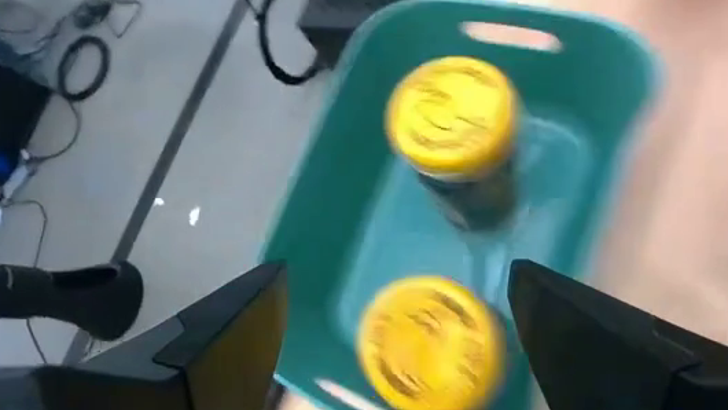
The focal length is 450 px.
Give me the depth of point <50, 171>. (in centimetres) Point <50, 171> sits about 176.3 cm away.
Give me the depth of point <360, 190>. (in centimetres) Point <360, 190> sits about 27.3 cm away.
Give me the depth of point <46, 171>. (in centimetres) Point <46, 171> sits about 177.4 cm away.
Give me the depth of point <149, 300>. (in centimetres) Point <149, 300> sits about 140.8 cm away.
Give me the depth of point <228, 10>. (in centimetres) Point <228, 10> sits about 163.0 cm away.
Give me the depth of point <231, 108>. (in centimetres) Point <231, 108> sits about 149.4 cm away.
